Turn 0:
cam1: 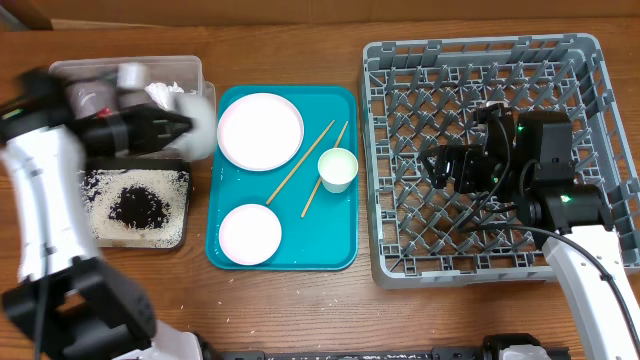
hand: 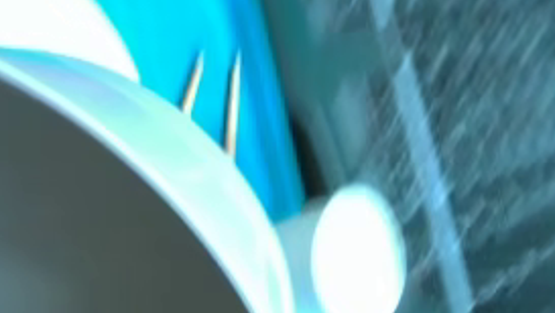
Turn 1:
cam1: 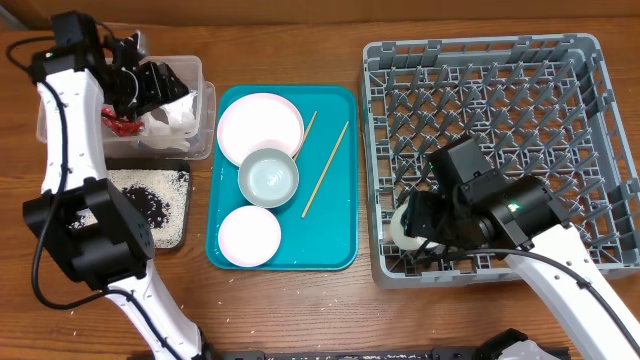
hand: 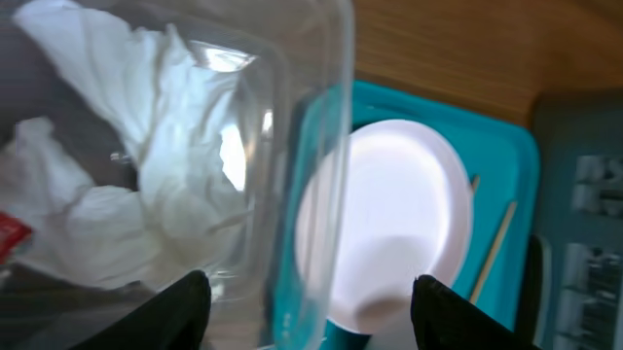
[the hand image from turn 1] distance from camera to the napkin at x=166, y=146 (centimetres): 18.4
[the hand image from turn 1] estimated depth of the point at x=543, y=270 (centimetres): 36.2
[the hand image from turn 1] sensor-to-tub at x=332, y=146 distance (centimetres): 24.2
